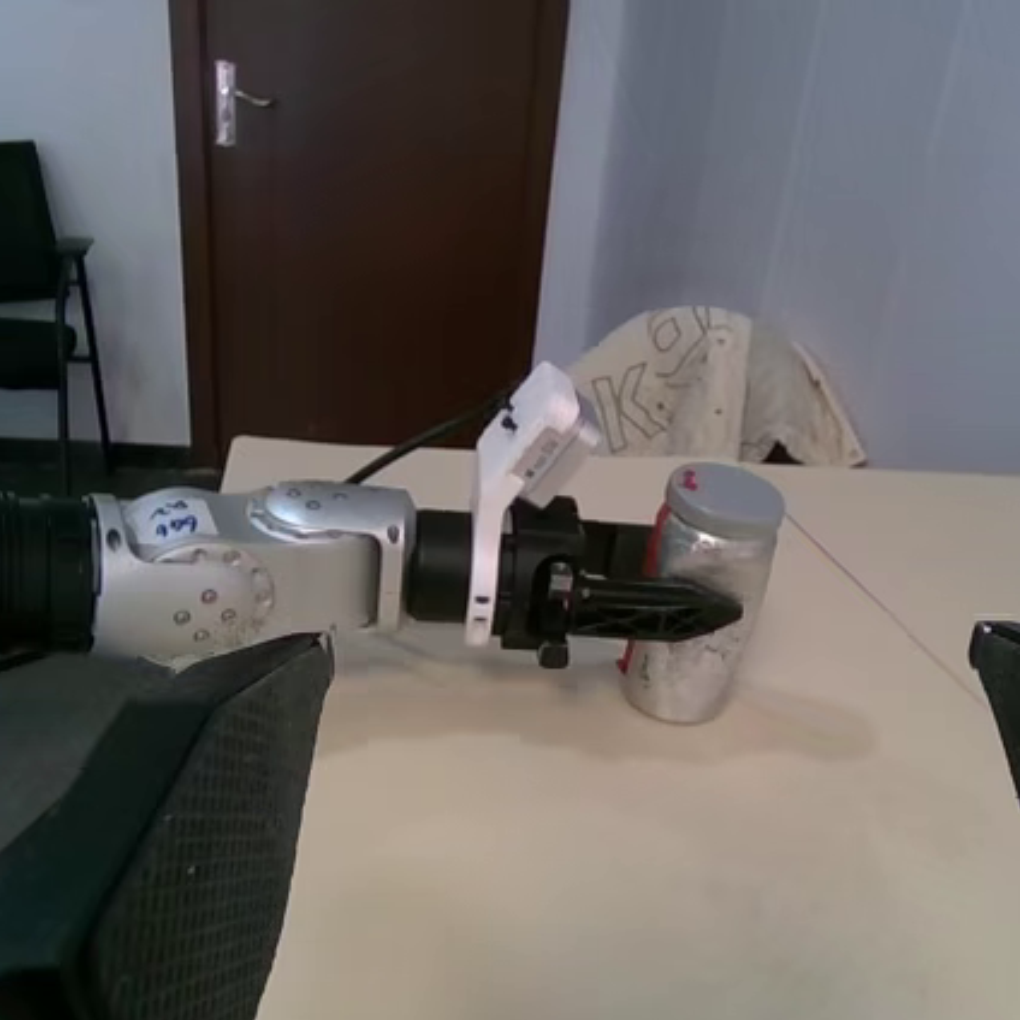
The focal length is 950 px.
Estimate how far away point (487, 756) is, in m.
0.394
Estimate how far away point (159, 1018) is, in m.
0.062
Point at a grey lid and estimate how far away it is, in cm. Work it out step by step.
Position in the image: (730, 503)
Edge pixels: (667, 486), (783, 515)
Size in the image = √((783 − 667)² + (515 − 486)²) = 120 px
Real size ≈ 5.0 cm
Depth = focal length × real size ÷ size in the image = 950 × 5.0 ÷ 120 = 39.6 cm
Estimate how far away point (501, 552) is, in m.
0.369
